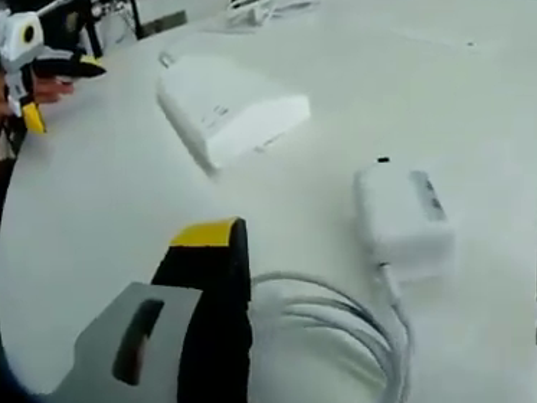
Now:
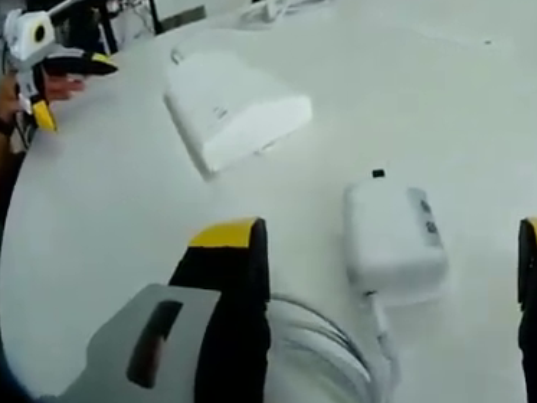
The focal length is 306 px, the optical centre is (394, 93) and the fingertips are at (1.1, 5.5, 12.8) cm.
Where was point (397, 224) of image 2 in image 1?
[404, 202]
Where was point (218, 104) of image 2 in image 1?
[218, 103]
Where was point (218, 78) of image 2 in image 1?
[214, 79]
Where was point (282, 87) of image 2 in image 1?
[276, 86]
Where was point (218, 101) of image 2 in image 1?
[216, 101]
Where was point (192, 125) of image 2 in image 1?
[190, 125]
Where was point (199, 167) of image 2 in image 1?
[201, 164]
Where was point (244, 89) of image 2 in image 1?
[239, 90]
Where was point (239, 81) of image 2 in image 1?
[233, 82]
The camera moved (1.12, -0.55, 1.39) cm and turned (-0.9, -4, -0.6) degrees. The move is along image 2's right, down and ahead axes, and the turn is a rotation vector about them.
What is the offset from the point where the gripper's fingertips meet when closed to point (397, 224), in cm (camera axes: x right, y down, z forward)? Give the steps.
In image 1: (404, 202)
Lens distortion: small
Corrected for the turn = (404, 202) rotated by (0.9, 4, 0.6) degrees = (424, 197)
Disparity in x = 424 - 397 = 27 px
Pixels from centre = 424 - 394 = 30 px
Depth = (focal length × move right - pixels from centre × move ahead) / disparity = (306 × 1.12 - 30 × 1.39) / 27 = (342.72 - 41.7) / 27 = 301.02 / 27 = 11.1 cm
Right of the camera ≈ 0.1 cm
Down from the camera ≈ 5.1 cm
From the fingertips = (right, down, depth) - fingertips = (0.1, 5.1, 11.1) - (1.1, 5.5, 12.8) = (-1.0, -0.4, -1.7) cm
If I closed now, would that point be between the fingertips? yes
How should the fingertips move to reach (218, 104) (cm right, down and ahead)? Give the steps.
In image 1: (218, 103)
Lens distortion: noticeable, but triangulation still works here
Corrected for the turn = (218, 103) rotated by (0.9, 4, 0.6) degrees = (245, 96)
Disparity in x = 245 - 218 = 27 px
Pixels from centre = 245 - 394 = -149 px
Depth = (focal length × move right - pixels from centre × move ahead) / disparity = (306 × 1.12 - (-149) × 1.39) / 27 = (342.72 - (-207.11)) / 27 = 549.83 / 27 = 20.4 cm
Right of the camera ≈ -13.4 cm
Down from the camera ≈ 0.8 cm
From the fingertips = (right, down, depth) - fingertips = (-13.4, 0.8, 20.4) - (1.1, 5.5, 12.8) = (-14.5, -4.7, 7.6) cm
If I closed now, would that point be between the fingertips? no
